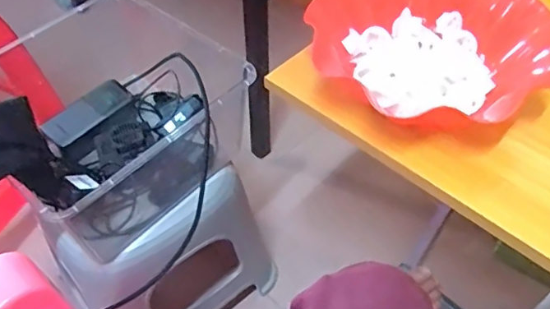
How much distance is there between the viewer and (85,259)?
65.7cm

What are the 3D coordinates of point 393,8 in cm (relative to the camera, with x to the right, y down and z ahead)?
(12.6, -15.6, 56.6)

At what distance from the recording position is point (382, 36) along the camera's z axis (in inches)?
21.88

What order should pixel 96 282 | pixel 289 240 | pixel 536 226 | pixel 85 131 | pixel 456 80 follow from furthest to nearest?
pixel 289 240, pixel 85 131, pixel 96 282, pixel 456 80, pixel 536 226

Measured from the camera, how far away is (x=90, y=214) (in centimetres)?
67.8

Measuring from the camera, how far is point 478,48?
1.787 feet

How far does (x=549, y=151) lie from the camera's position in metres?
0.489

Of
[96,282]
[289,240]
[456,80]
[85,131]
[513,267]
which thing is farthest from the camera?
[289,240]

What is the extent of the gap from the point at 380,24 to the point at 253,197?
0.588 metres

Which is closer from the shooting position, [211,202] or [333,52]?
[333,52]

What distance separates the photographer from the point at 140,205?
27.19 inches

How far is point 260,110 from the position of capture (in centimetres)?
107.7

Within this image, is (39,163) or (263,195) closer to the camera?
(39,163)

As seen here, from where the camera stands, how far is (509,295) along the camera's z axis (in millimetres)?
941

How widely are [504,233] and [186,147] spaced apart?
0.387 metres

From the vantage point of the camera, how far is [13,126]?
539mm

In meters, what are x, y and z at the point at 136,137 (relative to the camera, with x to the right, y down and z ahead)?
(-0.186, -0.023, 0.702)

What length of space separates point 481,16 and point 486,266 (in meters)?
0.547

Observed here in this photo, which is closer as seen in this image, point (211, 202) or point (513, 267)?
point (211, 202)

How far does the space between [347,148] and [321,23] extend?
2.204 ft

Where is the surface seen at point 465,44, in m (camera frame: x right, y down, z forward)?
(0.198, -0.114, 0.556)

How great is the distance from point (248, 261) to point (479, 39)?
48.3cm

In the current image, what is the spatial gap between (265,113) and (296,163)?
0.151 metres
